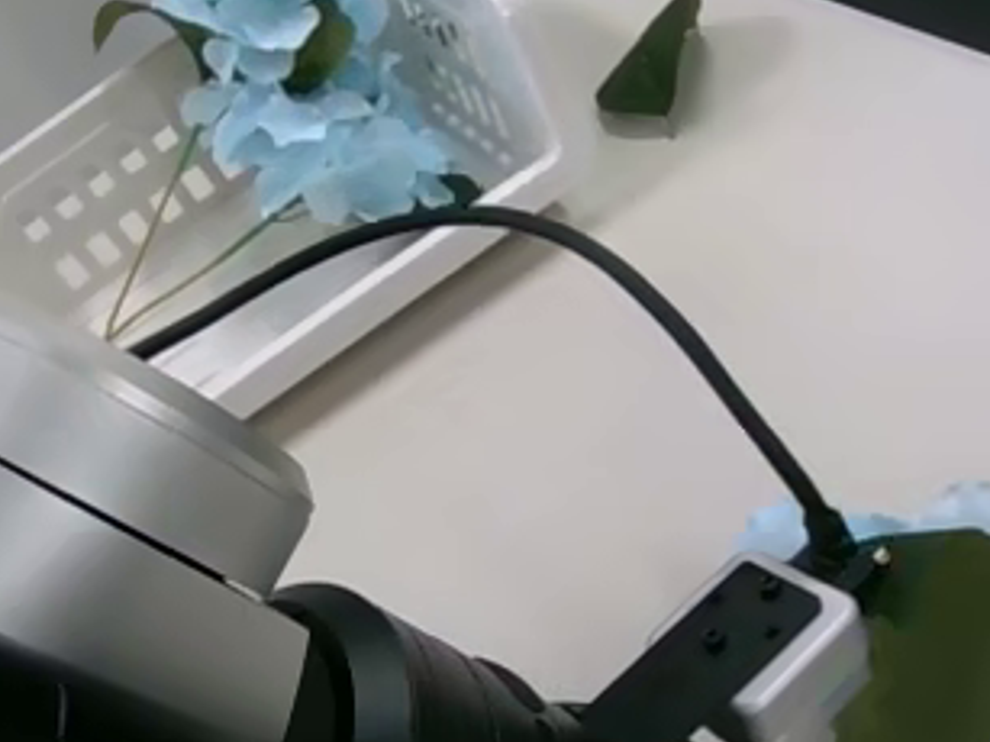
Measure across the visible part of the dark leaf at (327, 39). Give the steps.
Physical span ≈ 4.4 cm
Edge pixels: (309, 91), (338, 9)
Span in pixels = √((338 - 309)² + (91 - 9)²) = 87 px
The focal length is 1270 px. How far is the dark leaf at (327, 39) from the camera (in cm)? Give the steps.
Depth = focal length · physical span / span in pixels = 1270 · 4.4 / 87 = 64.2 cm
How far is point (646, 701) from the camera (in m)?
0.299
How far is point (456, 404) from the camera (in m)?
0.618
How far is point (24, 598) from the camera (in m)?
0.180
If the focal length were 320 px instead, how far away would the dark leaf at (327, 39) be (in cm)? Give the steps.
Depth = focal length · physical span / span in pixels = 320 · 4.4 / 87 = 16.2 cm
